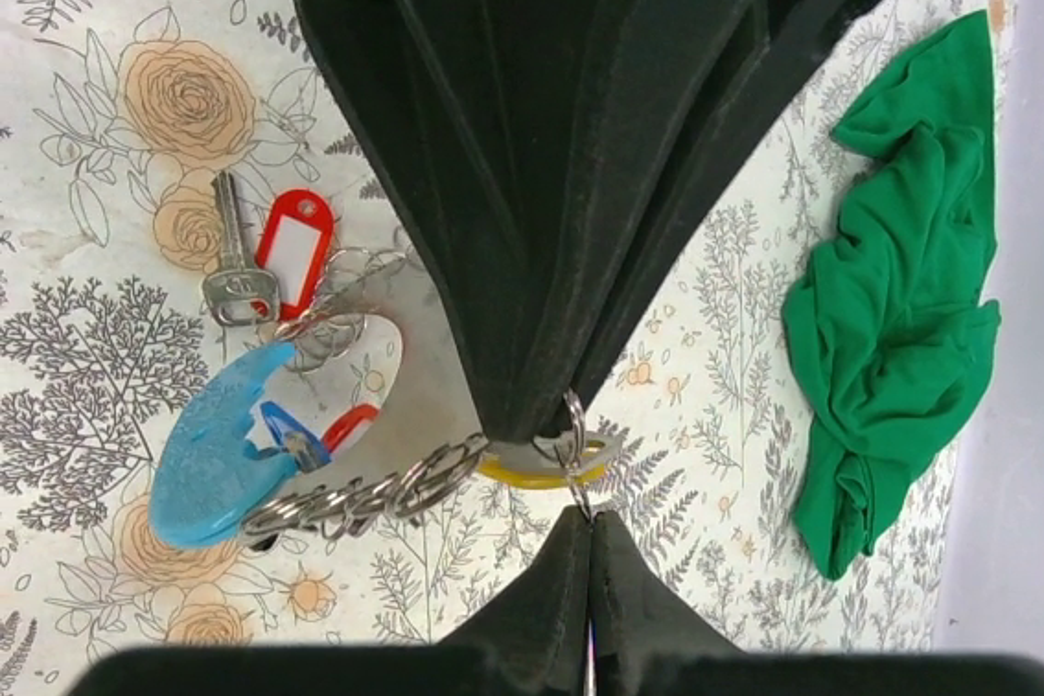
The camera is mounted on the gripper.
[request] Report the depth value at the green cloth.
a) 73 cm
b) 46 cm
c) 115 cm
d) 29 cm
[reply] b
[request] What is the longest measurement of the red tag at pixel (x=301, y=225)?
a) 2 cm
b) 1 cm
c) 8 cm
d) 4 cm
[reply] d
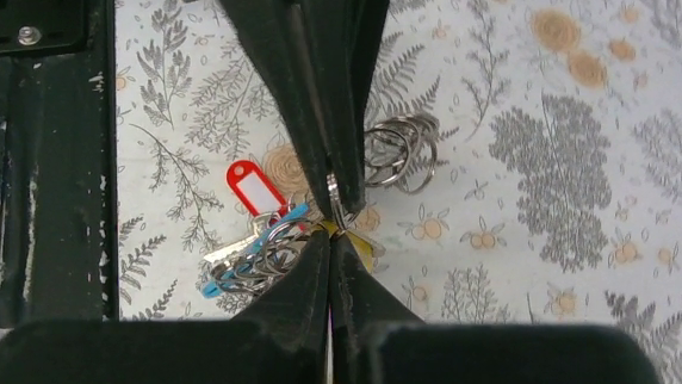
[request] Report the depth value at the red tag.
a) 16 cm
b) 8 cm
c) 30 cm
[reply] c
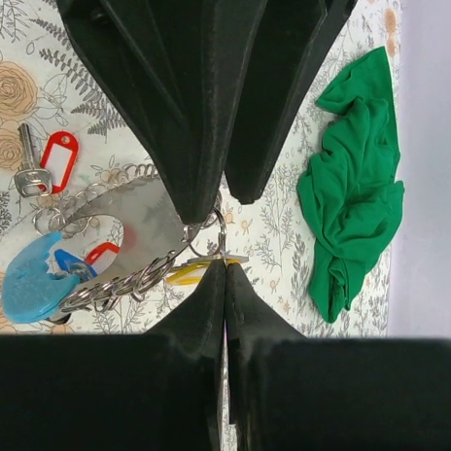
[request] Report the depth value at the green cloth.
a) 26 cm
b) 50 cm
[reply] b
